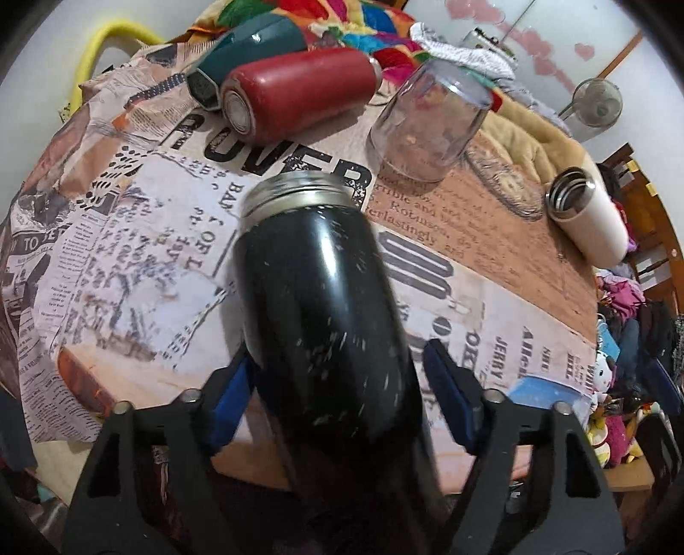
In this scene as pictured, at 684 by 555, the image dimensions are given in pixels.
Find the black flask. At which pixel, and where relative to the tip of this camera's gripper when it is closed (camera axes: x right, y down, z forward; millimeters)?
[325, 308], offset (-5, -24, -42)

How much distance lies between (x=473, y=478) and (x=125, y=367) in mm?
161

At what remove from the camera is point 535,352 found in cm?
17.8

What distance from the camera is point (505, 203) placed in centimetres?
22.2

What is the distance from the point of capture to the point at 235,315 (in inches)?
5.08

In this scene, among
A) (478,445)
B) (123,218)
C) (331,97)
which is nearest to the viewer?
(478,445)

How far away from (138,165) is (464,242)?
255 mm

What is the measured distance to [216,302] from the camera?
0.419 feet

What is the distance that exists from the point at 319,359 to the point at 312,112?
155 mm

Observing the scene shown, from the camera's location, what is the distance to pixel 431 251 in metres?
0.175

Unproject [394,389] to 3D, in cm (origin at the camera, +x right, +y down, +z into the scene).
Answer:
(1.9, 4.1, 8.6)

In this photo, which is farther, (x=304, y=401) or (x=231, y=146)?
(x=231, y=146)

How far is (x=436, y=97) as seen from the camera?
0.430ft

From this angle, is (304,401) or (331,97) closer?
(304,401)

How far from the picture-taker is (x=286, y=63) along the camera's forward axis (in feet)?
0.414

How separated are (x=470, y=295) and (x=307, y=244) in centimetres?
13.3

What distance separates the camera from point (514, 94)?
1.605 feet

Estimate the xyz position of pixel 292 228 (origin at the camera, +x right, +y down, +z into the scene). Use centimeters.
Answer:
(-1.9, -1.8, 9.6)
